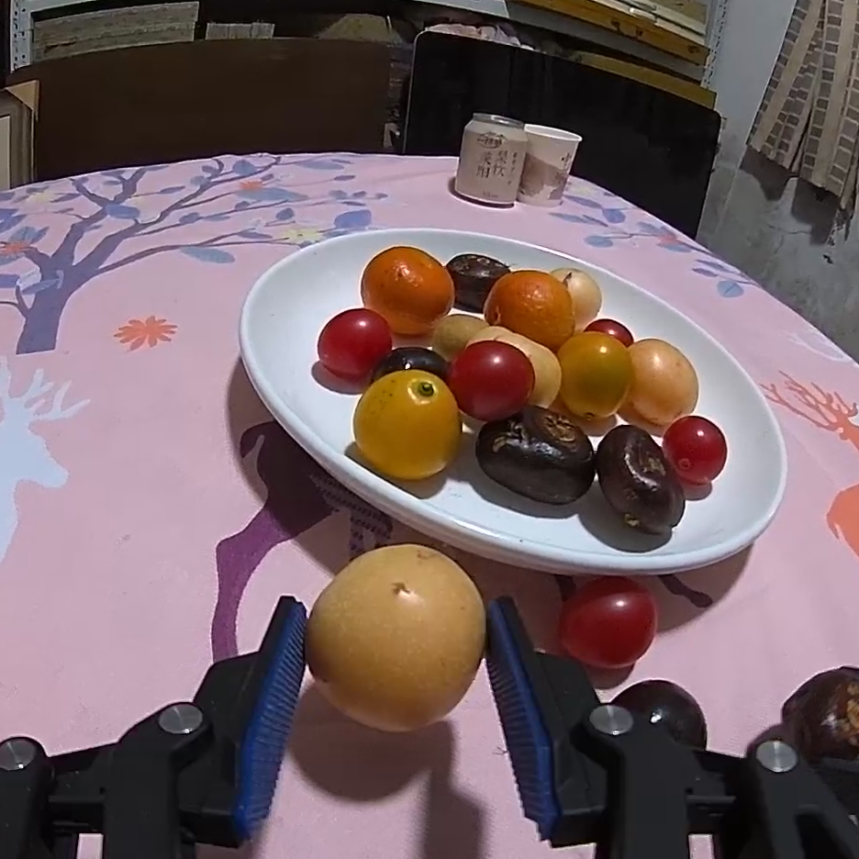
(1) Is it true that the yellow round fruit @ (394, 633) is closer to the camera than the red tomato @ (608, 621)?
[A] yes
[B] no
Solution: A
(2) Is the sign of range_to(the red tomato @ (608, 621)) minus range_to(the yellow round fruit @ (394, 633)) positive or negative?
[A] negative
[B] positive
Solution: B
(3) Someone directly behind the camera, looking where it looks, wants to face the plate @ (730, 402). Should they turn left or right?
[A] left
[B] right
Solution: B
(4) If a divider were set up midway between the yellow round fruit @ (394, 633) and the red tomato @ (608, 621), which compartment would the yellow round fruit @ (394, 633) end up in, from the camera's view: left or right?
[A] left
[B] right
Solution: A
(5) If the camera were centred on the yellow round fruit @ (394, 633) and should pan to centre the red tomato @ (608, 621), which pan direction would be an error, left or right?
[A] right
[B] left
Solution: B
(6) Does the part of the plate @ (730, 402) fall inside the left half of the frame?
[A] yes
[B] no
Solution: B
